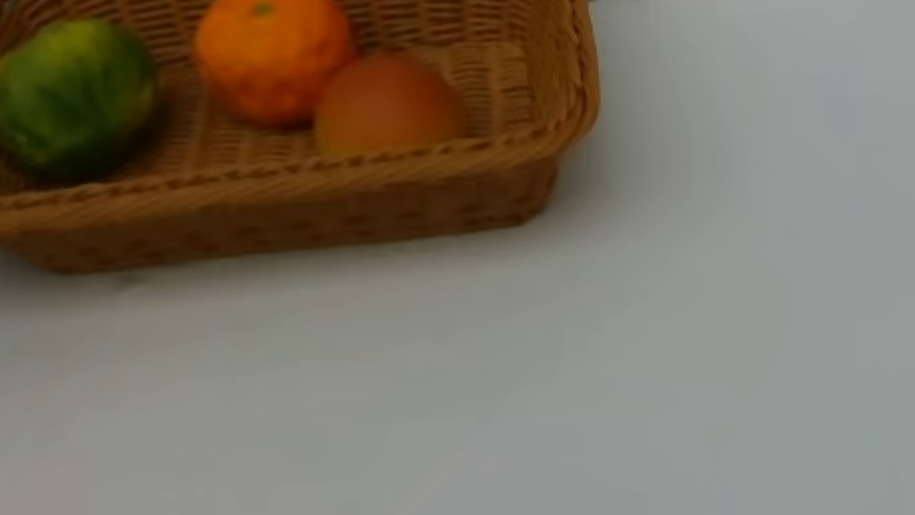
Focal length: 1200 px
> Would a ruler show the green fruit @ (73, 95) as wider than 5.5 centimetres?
yes
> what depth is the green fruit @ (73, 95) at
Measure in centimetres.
53.2
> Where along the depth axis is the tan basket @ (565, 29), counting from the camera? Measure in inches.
21.6
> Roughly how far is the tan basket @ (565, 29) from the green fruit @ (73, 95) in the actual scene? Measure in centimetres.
21.8
